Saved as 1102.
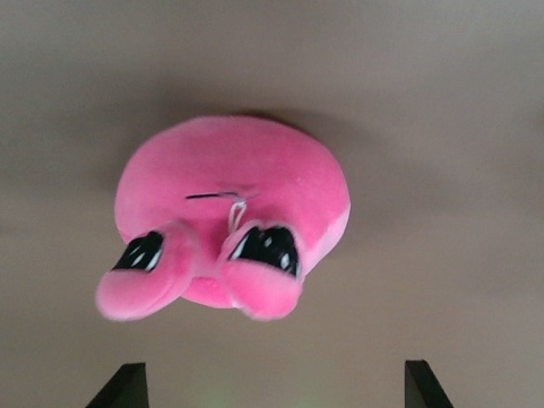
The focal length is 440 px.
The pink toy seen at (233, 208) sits 27.7 centimetres from the camera.
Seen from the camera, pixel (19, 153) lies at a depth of 44.1 centimetres.
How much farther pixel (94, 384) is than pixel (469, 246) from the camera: 19.4 centimetres.
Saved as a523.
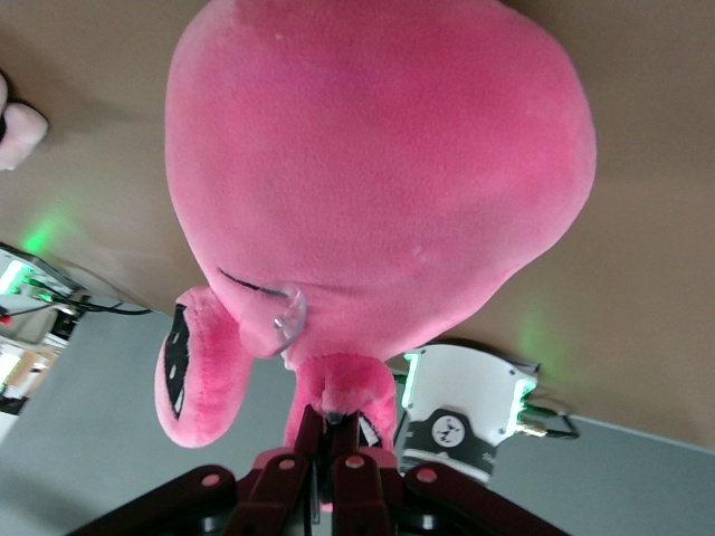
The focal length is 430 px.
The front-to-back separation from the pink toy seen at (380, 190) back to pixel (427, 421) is 41.6 centimetres.
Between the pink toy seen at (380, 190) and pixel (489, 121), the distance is 4.2 centimetres.
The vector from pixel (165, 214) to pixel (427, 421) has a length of 41.9 centimetres.
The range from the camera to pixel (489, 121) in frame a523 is 13.9 centimetres.
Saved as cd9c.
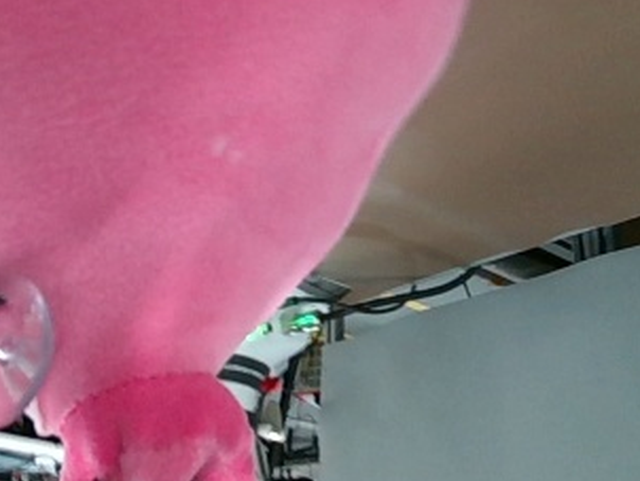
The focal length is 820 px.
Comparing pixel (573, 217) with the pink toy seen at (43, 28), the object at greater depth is pixel (573, 217).
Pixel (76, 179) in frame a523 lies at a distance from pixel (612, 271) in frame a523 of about 58.8 centimetres.
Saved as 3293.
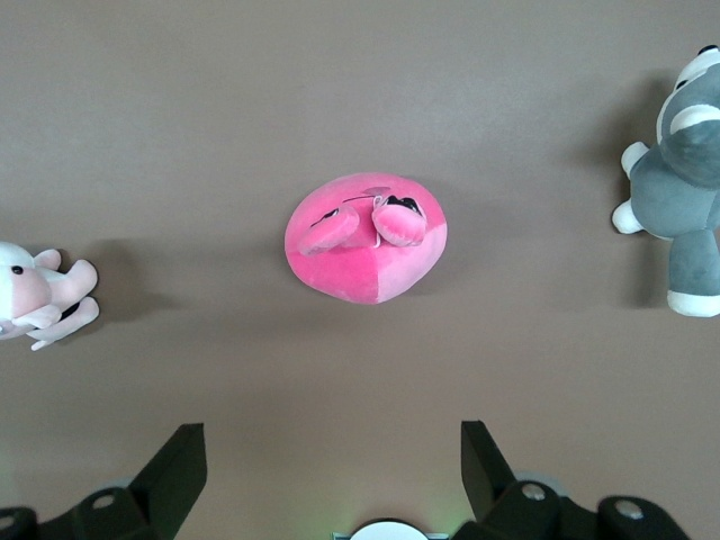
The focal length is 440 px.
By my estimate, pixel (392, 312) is 60.2 centimetres from the camera.
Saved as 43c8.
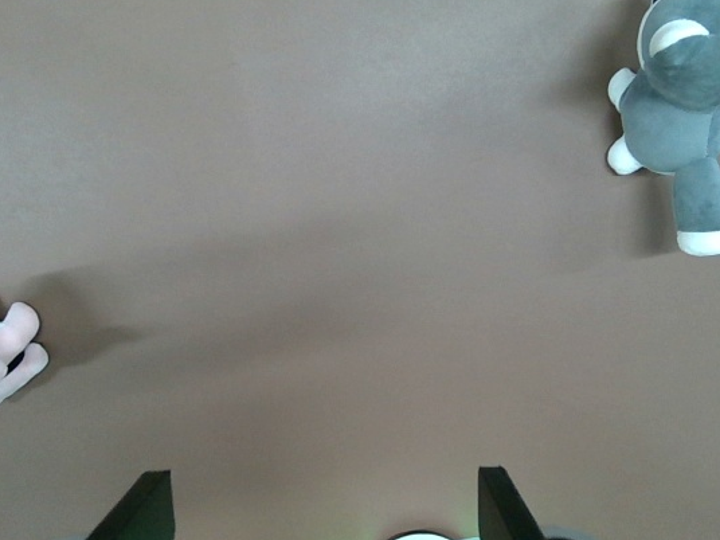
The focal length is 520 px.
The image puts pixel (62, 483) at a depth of 69.6 centimetres.
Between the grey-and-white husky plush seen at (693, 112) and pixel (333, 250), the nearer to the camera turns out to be the grey-and-white husky plush seen at (693, 112).
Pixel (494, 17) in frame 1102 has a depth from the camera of 32.1 centimetres.
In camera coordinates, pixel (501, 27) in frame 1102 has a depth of 32.4 centimetres.
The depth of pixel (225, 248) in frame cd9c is 15.7 centimetres.
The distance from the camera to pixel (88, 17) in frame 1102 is 36.5 centimetres.
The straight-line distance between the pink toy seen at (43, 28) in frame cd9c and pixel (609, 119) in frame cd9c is 67.7 centimetres.
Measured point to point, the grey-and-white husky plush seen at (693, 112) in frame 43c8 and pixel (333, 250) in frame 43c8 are 38.6 centimetres apart.
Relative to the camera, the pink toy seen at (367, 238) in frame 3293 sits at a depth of 42.5 centimetres.
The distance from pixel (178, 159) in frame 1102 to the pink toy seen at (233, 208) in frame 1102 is 6.5 centimetres.
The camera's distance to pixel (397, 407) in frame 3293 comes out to 63.4 centimetres.
